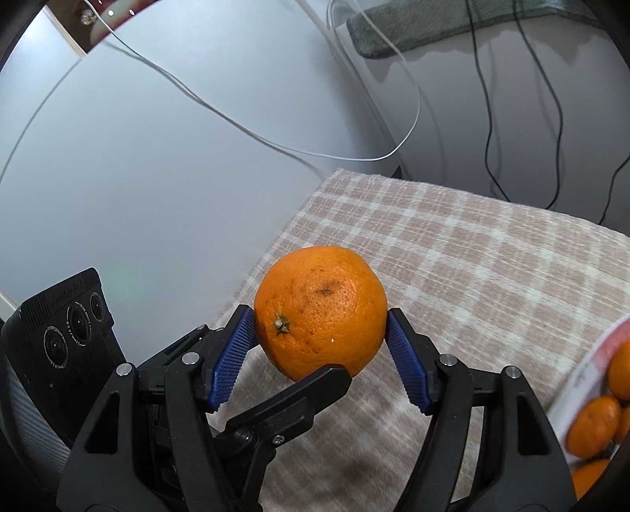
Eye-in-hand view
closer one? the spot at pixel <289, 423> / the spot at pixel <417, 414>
spot at pixel <289, 423>
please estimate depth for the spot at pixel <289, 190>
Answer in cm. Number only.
34.3
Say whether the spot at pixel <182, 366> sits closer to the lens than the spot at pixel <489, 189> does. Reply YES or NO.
YES
